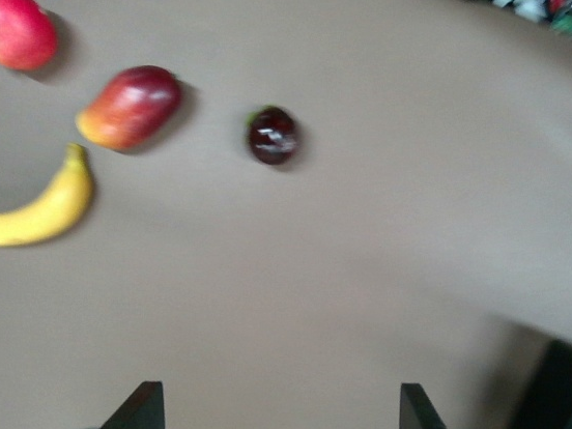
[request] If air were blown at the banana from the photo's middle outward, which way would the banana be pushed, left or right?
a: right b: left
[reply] b: left
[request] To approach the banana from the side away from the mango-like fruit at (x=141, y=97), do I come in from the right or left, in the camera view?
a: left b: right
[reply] a: left
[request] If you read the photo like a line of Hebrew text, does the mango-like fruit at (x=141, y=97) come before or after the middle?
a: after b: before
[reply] a: after
